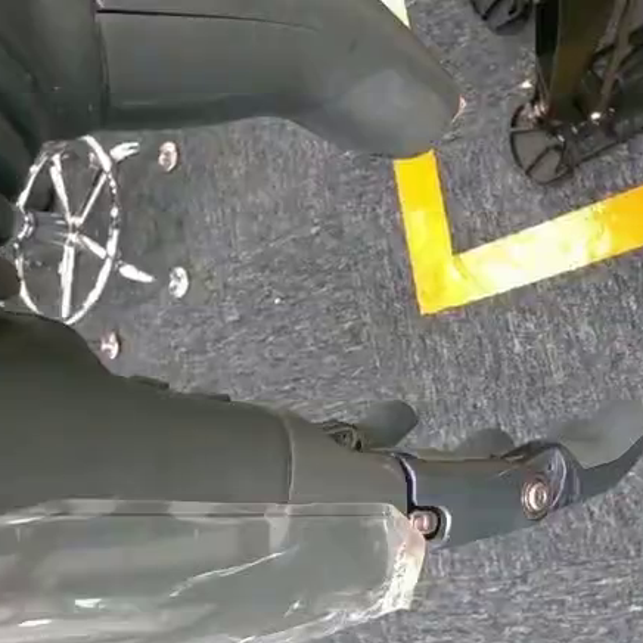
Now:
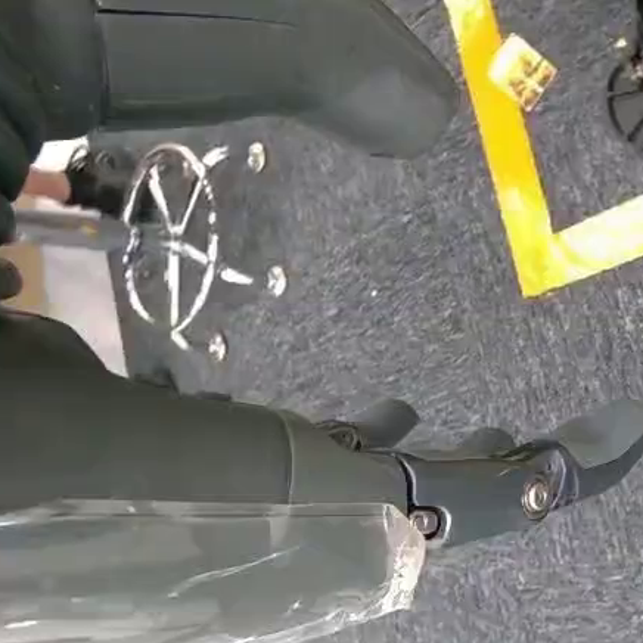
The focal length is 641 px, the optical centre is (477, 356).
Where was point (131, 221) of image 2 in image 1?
[26, 208]
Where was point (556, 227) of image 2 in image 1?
[456, 250]
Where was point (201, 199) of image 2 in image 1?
[104, 193]
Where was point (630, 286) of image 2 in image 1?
[520, 310]
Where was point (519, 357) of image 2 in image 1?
[414, 372]
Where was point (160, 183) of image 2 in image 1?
[61, 172]
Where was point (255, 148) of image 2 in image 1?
[168, 147]
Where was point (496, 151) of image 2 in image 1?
[405, 172]
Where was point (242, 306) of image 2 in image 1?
[140, 304]
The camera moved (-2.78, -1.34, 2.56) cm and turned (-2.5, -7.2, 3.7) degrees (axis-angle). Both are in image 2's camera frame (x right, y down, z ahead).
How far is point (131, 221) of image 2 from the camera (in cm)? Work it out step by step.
In image 1: (26, 208)
Lens distortion: small
Corrected for the turn = (26, 208) rotated by (2.5, 7.2, -3.7) degrees = (125, 216)
Disparity in x = 125 − 131 = -6 px, too small to triangulate
Depth ≈ 111.2 cm
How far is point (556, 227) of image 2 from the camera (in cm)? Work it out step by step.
In image 1: (456, 250)
Lens distortion: small
Corrected for the turn = (456, 250) rotated by (2.5, 7.2, -3.7) degrees = (529, 220)
Disparity in x = 529 − 556 = -27 px
Pixels from centre = 529 − 477 = 52 px
Depth = (focal length × move right − pixels from centre × move ahead) / disparity = (641 × (-2.78) − 52 × 2.56) / (-27) = (-1781.98 − 133.12) / (-27) = -1915.1 / (-27) = 70.9 cm
